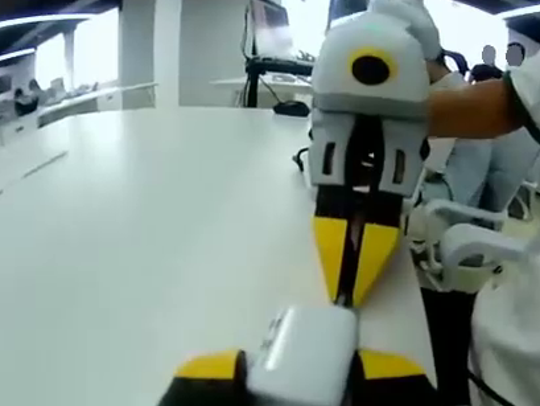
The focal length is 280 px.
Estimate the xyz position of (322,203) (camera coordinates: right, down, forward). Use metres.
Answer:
(0.032, 0.000, 0.168)

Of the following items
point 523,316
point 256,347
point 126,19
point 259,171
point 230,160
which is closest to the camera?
point 256,347

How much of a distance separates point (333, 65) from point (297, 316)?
140mm

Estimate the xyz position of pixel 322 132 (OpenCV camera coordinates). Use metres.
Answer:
(0.036, -0.049, 0.188)

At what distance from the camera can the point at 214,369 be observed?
8.7 cm

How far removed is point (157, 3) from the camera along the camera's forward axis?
10.788 feet

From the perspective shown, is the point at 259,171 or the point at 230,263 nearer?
the point at 230,263

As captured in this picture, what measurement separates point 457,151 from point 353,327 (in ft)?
2.609

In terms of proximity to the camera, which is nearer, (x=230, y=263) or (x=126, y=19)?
(x=230, y=263)

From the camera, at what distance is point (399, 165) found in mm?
163

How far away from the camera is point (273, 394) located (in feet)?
0.250

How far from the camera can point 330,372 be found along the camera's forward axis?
8.2 centimetres

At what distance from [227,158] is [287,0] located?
16.213 ft

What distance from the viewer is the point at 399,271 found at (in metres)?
0.181

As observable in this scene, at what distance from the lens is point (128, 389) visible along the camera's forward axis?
3.92 inches

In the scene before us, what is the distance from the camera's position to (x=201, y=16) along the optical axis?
434.9 cm
